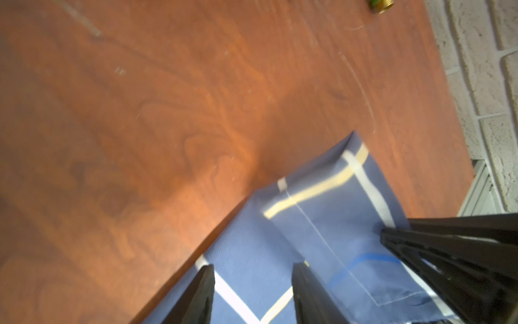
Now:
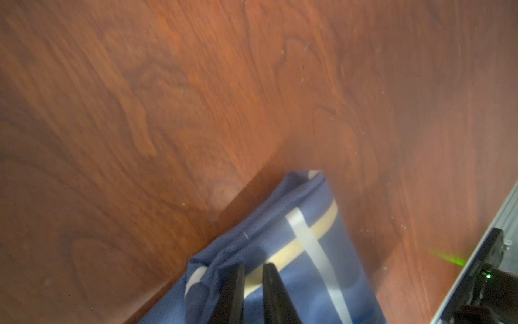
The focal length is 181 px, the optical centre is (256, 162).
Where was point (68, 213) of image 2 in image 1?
[83, 304]
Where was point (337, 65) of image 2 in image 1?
[262, 156]
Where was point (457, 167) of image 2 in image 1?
[395, 195]
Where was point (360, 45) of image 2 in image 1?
[279, 136]
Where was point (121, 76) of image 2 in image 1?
[109, 213]
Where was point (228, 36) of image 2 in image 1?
[176, 167]
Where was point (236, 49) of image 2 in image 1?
[182, 173]
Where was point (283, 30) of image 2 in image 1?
[215, 149]
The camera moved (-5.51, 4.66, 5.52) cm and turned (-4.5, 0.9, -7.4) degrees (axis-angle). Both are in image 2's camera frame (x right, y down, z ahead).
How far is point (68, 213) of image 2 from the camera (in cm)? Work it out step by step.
In image 1: (83, 304)
Lens distortion: small, but non-square pixels can throw off triangulation
Estimated depth ≈ 7.8 cm
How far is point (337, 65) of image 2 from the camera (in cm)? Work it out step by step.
In image 1: (262, 156)
Lens distortion: small, but non-square pixels can throw off triangulation
Estimated depth ≈ 13.3 cm
